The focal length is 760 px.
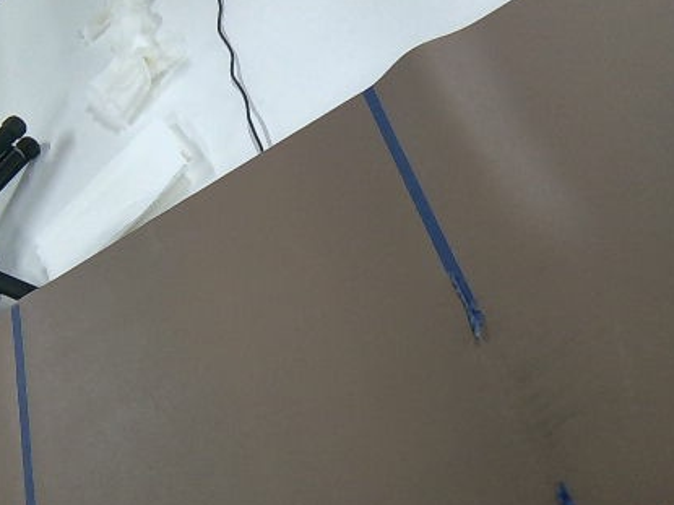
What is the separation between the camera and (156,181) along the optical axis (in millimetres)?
865

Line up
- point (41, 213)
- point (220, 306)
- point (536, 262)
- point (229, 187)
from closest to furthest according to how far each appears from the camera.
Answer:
point (536, 262)
point (220, 306)
point (229, 187)
point (41, 213)

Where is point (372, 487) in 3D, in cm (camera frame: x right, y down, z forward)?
(2.4, 15.7, 49.5)

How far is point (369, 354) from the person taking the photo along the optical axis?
1.769 feet

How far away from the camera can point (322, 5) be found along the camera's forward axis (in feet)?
2.87

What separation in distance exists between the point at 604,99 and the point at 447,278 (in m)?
0.17

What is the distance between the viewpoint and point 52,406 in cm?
65.2

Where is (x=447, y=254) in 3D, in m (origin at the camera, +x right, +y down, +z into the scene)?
(0.079, 0.001, 0.546)

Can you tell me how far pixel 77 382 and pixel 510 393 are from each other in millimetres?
379

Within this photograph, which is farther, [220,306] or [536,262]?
[220,306]

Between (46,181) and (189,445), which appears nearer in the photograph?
(189,445)

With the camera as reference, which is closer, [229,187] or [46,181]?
[229,187]

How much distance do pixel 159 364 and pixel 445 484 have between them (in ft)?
0.87

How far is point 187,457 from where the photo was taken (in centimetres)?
56.9

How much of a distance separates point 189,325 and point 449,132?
261 millimetres

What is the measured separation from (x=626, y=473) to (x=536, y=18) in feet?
1.15

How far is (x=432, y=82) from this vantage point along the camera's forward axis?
2.026ft

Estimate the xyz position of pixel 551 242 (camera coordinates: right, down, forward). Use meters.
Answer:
(0.145, -0.006, 0.515)

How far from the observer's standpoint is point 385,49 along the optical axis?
2.635ft

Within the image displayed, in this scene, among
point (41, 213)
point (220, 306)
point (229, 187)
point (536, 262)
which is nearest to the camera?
point (536, 262)

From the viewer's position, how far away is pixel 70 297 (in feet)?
2.30

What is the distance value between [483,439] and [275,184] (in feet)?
0.94

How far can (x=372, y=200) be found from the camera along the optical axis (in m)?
0.60
